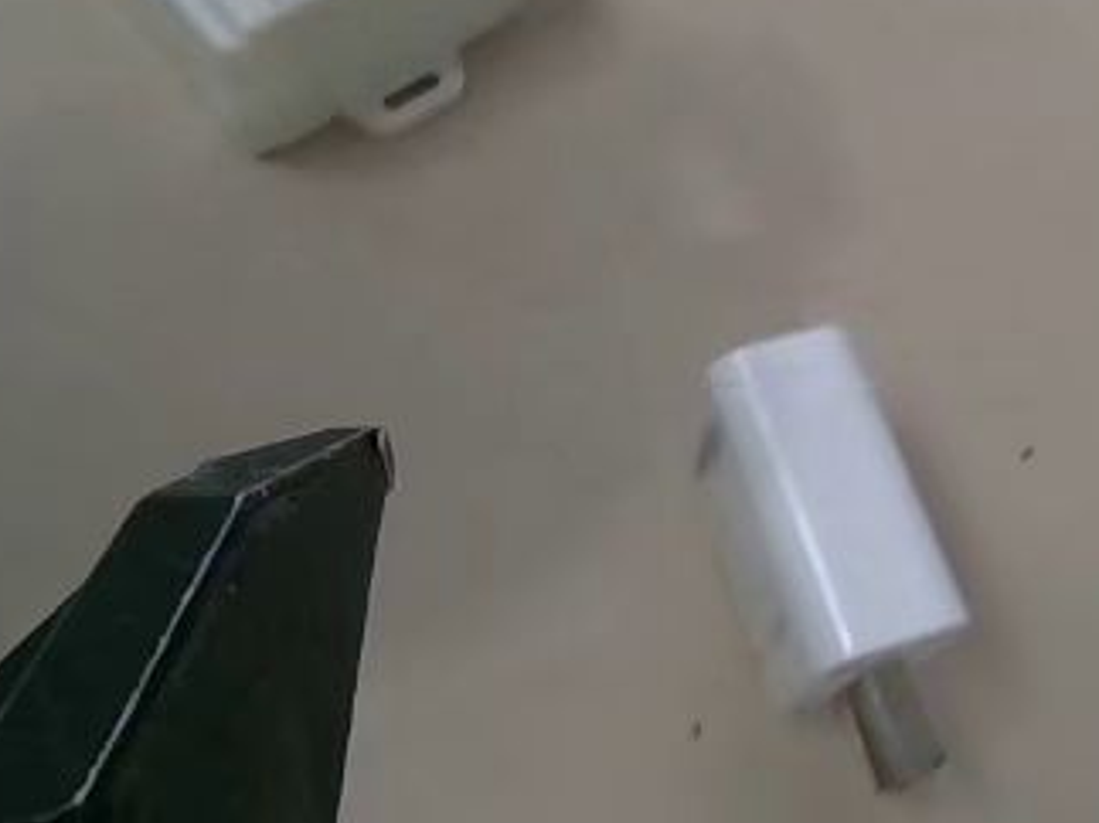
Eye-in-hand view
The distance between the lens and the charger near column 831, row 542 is 6.9in.
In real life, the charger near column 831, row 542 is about 2.5in long.
